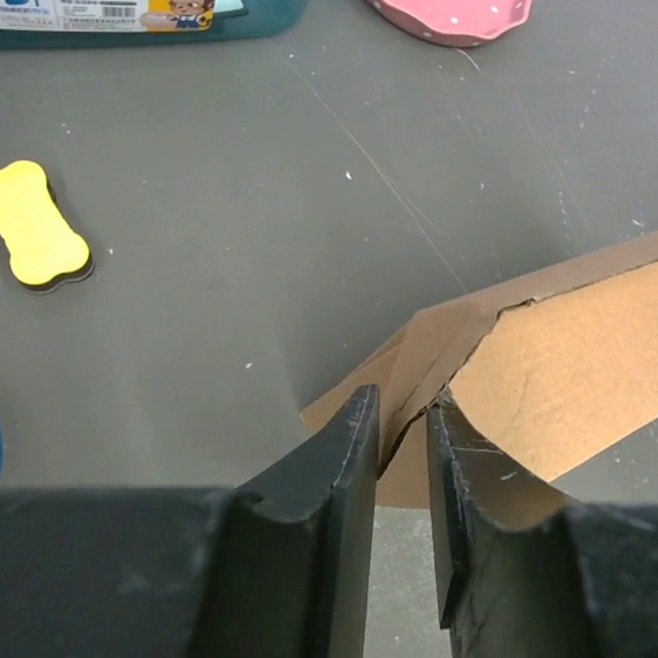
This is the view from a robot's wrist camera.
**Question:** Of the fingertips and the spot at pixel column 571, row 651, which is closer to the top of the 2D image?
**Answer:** The fingertips

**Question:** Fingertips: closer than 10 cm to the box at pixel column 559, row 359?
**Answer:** Yes

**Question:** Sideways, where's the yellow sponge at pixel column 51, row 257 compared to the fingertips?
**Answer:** Left by 19.1 cm

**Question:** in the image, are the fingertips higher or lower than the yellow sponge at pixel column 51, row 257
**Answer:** Lower

